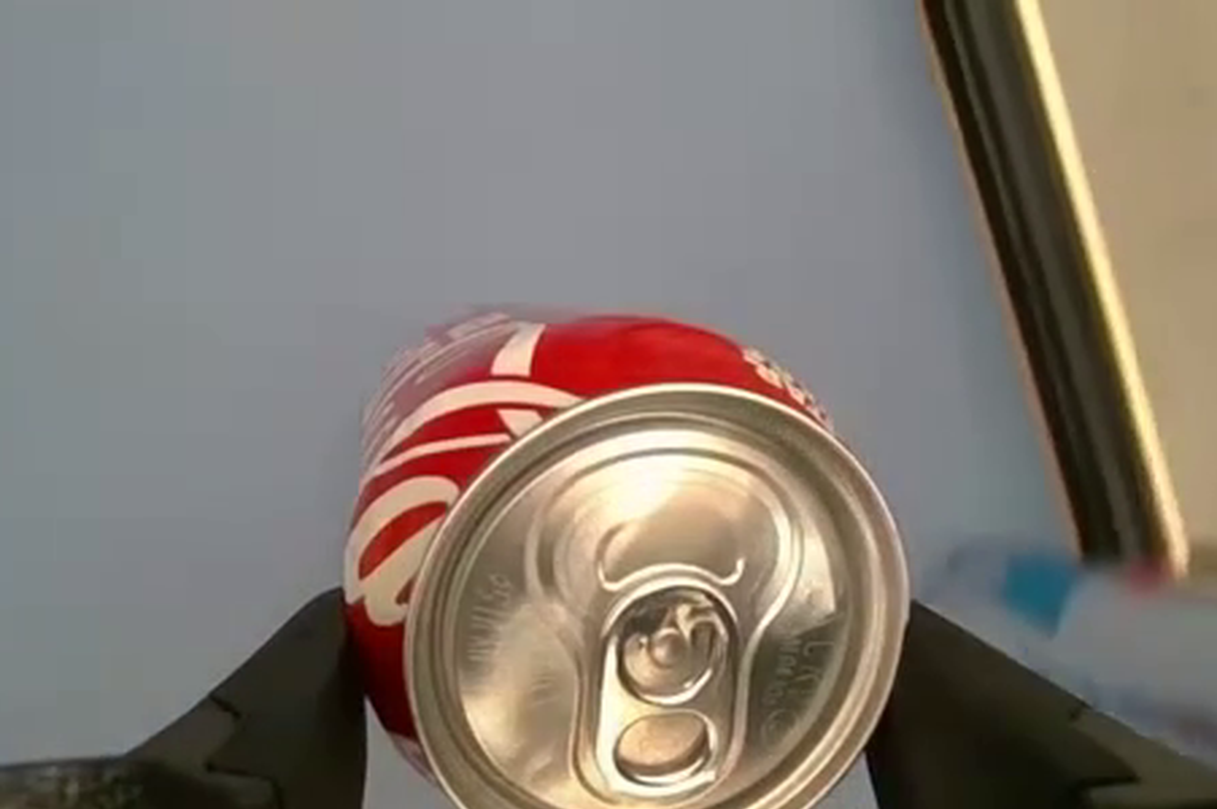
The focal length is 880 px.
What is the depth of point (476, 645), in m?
0.085
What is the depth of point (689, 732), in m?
0.088
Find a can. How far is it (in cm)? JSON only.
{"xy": [630, 583], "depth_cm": 8.6}
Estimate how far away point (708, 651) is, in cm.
8.7
